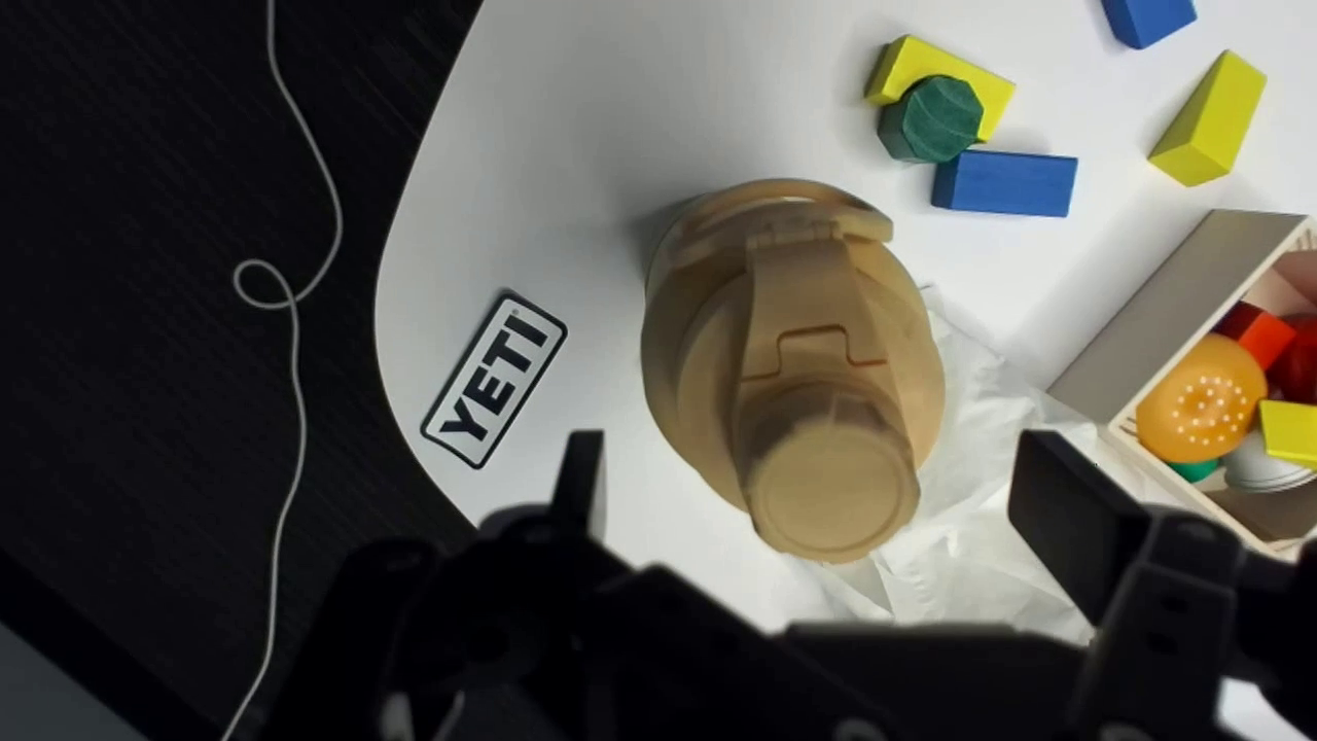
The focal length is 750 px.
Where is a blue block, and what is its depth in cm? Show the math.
Pixel: (1005, 184)
Edge pixels: (1002, 214), (1006, 153)
Apparent size = sqrt((1006 - 1002)**2 + (214 - 153)**2) = 61 px
Real size ~ 3.0 cm
Depth = focal length * real size / apparent size = 750 * 3.0 / 61 = 36.9 cm
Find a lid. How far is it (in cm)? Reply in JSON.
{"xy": [834, 489], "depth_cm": 16.5}
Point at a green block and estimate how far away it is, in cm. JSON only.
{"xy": [932, 117], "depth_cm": 35.9}
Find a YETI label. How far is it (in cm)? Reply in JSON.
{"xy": [494, 382], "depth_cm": 43.3}
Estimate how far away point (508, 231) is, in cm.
40.9
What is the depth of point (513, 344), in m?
0.426
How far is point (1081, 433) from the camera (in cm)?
37.2
